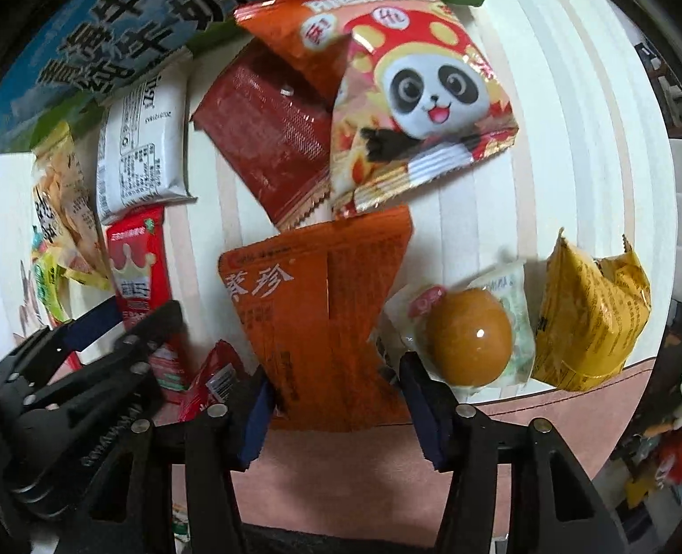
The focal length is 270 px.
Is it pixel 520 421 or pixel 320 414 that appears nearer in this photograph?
pixel 320 414

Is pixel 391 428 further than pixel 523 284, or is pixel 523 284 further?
pixel 391 428

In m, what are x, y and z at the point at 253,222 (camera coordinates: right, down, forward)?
(-0.048, -0.030, 0.145)

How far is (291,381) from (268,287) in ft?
0.109

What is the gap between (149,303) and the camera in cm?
17.3

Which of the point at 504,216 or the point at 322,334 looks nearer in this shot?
the point at 322,334

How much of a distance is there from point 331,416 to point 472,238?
0.109m

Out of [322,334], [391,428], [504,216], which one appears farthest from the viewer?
[391,428]

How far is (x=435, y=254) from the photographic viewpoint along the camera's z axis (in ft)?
0.448

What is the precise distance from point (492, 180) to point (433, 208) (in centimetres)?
3.7

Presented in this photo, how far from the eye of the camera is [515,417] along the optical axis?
0.491 feet

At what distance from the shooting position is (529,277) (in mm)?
132

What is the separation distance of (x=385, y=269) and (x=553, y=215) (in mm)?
118

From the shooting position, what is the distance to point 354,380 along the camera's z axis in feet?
0.288

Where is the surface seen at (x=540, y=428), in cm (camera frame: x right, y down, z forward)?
(6.5, 4.8, 6.1)

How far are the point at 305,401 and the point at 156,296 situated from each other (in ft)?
0.498

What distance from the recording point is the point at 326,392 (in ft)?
0.290

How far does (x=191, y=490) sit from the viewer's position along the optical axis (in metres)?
0.041

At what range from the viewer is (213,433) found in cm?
6.2

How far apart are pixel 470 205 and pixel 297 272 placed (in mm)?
97

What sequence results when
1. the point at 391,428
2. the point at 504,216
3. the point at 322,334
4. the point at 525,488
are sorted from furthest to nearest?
the point at 391,428
the point at 504,216
the point at 322,334
the point at 525,488

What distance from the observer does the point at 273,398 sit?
0.092 metres

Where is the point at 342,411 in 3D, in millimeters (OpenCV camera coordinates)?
(1, 48, 91)
